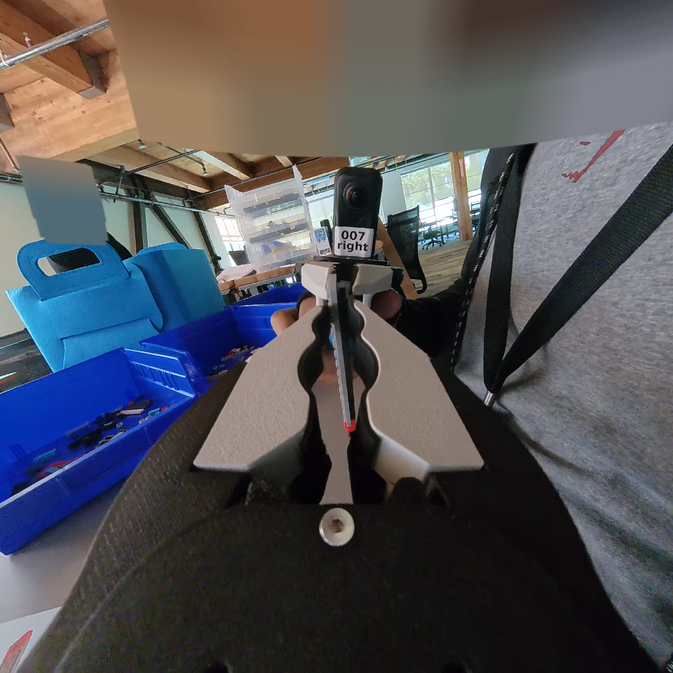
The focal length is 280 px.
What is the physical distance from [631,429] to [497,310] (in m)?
0.103

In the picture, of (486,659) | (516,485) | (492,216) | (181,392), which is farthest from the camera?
(181,392)

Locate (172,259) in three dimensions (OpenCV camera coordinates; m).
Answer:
(-0.363, -0.170, 0.625)

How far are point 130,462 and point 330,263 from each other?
1.025 ft

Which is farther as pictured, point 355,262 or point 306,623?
point 355,262

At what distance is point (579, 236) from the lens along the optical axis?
138 mm

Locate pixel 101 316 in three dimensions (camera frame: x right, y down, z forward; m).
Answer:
(-0.483, -0.041, 0.581)

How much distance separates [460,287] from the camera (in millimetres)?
334

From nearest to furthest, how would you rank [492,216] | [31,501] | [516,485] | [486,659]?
[486,659]
[516,485]
[492,216]
[31,501]

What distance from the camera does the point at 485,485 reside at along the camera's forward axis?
0.197 feet

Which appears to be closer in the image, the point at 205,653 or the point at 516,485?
the point at 205,653

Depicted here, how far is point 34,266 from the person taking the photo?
54.1 cm

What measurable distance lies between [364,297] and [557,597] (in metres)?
0.155

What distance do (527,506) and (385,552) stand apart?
0.032 meters

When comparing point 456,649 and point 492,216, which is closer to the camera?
point 456,649

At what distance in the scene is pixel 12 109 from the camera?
3.195 metres

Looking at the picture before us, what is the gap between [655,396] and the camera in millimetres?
101

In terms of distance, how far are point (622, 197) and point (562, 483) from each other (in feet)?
0.445

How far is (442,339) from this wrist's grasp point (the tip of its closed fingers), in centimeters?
22.2

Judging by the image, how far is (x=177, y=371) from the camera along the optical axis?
37.4 cm

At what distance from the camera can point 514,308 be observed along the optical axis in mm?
186

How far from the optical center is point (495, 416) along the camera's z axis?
0.076 meters

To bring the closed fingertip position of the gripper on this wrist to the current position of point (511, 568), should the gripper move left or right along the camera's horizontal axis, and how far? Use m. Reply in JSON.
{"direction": "right", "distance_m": 0.028}

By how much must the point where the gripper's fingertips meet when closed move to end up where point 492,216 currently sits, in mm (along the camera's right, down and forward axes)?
(119, -76, 65)

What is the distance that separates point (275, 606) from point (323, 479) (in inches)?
8.63

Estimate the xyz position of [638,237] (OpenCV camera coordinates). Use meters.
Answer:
(0.114, -0.037, 0.106)

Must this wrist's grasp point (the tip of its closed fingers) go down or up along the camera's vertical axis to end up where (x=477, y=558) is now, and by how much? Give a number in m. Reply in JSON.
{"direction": "down", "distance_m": 0.053}
